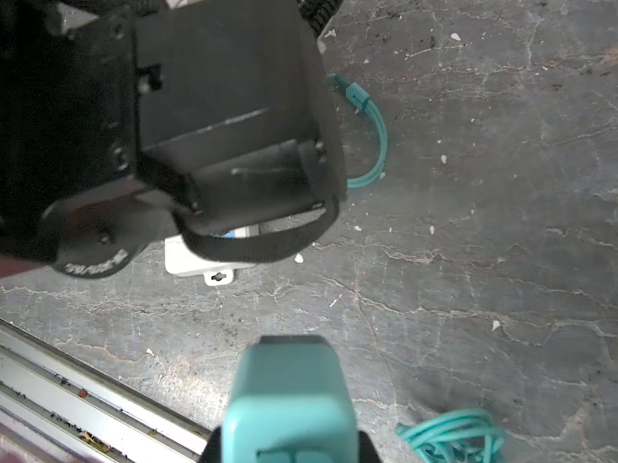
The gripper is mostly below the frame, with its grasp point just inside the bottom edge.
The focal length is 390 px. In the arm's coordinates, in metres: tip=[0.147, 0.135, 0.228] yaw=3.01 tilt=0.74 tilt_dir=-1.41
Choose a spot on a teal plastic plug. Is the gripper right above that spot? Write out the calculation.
Teal plastic plug: at (287, 408)
Going straight down, the gripper lands at: (290, 447)
Gap right in the image ≈ 0.006 m
Gap up in the image ≈ 0.013 m
Image right, in the arm's axes = (cos(yaw), sin(yaw)) = (cos(3.01), sin(3.01)) = (-0.991, 0.131)
Image up, in the arm's axes = (-sin(yaw), cos(yaw)) = (-0.131, -0.991)
Move = gap right × image right + gap up × image up = 0.006 × (-0.991, 0.131) + 0.013 × (-0.131, -0.991) = (-0.008, -0.012) m
Goal = tip + move = (0.147, 0.135) + (-0.008, -0.012) = (0.139, 0.123) m
Distance to move = √((-0.008)² + (-0.012)²) = 0.014 m
Lined up (within 0.02 m)? 0.014 < 0.02, so yes
